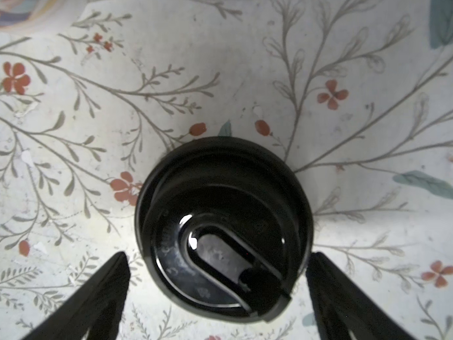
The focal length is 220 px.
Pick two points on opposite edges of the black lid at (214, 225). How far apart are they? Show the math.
True span ≈ 9.0 cm
Opposite edges: (135, 209), (310, 245)
Span in pixels = √((310 − 135)² + (245 − 209)²) = 179 px
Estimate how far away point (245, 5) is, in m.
0.10
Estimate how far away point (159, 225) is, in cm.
9.9
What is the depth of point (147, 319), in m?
0.14
